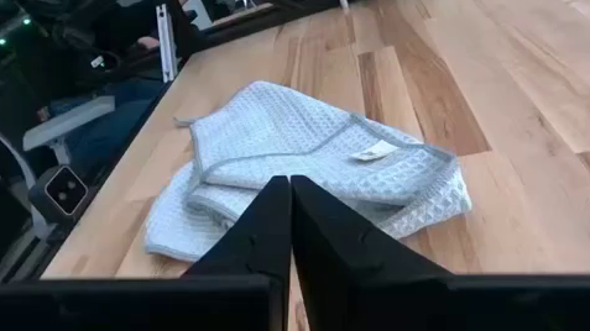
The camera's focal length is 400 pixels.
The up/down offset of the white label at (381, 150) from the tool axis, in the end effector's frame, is 7.5 centimetres down.
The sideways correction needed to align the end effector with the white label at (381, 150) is 8.7 centimetres to the right.
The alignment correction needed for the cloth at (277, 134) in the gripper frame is 1.0 centimetres to the right and 10.0 centimetres down.
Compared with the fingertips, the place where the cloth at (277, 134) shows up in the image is higher.
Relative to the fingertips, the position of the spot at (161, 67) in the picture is higher.
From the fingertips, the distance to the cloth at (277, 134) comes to 30.6 centimetres.
